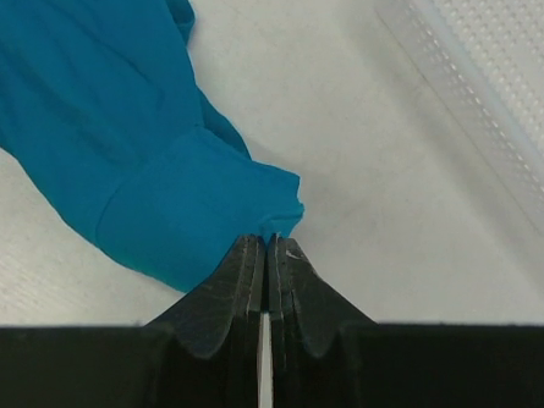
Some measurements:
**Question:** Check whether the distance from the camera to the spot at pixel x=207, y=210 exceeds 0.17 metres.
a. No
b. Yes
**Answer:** b. Yes

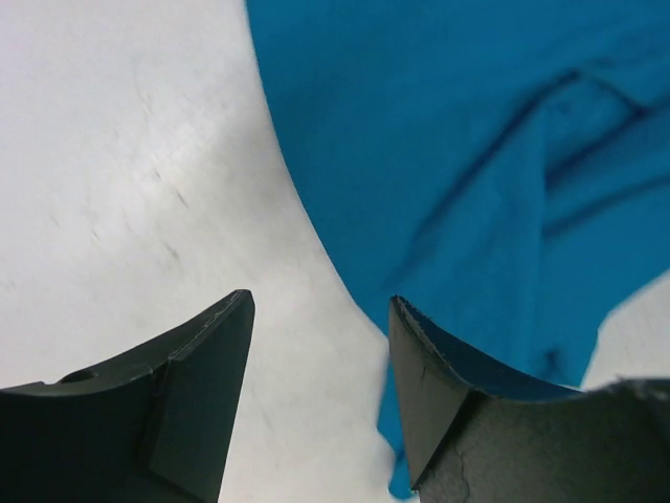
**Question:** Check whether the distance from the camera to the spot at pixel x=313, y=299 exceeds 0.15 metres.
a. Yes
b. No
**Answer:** a. Yes

